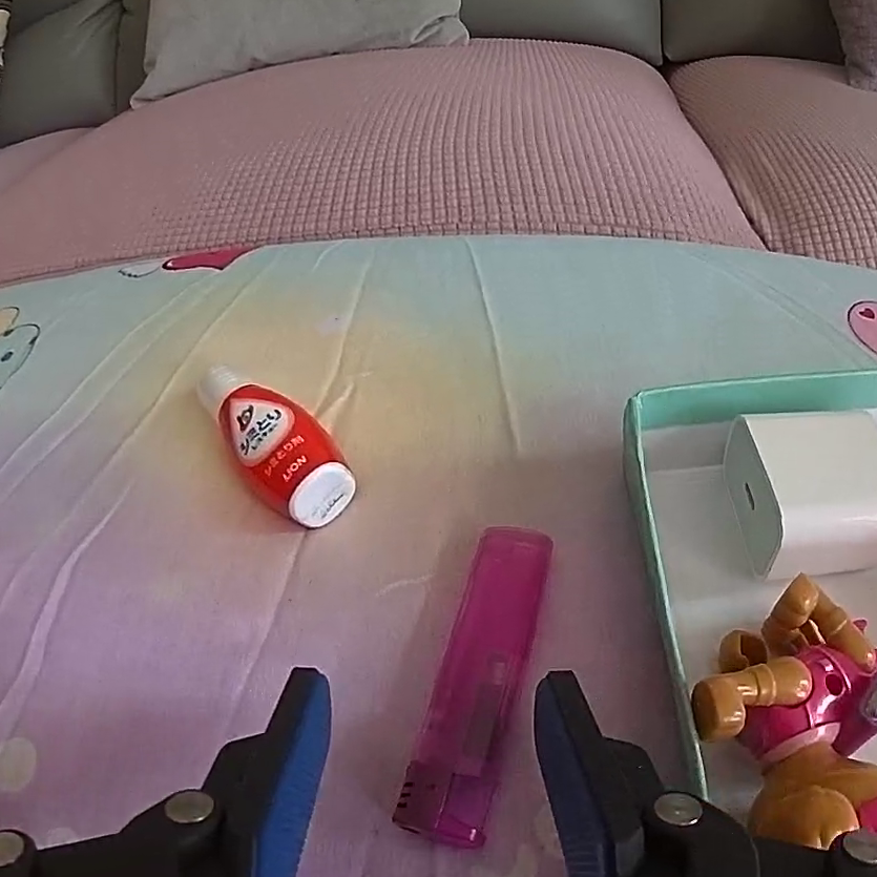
Input: Nudge the white cap at (220, 384) a little rightward in the picture: are the translucent magenta plastic lighter and the white cap at (220, 384) then further apart or closer together?
Output: closer together
Input: In a camera coordinate system whose z axis points into the scene, would the translucent magenta plastic lighter sit at a higher z than the white cap at (220, 384)?
Output: no
Input: With sorted(objs, key=lambda o: o.x), would the white cap at (220, 384) appear before or after a detection at the image's centre column?
Output: before
Input: Which of the white cap at (220, 384) or the translucent magenta plastic lighter could the wrist camera touch with a longer straight move?
Output: the white cap
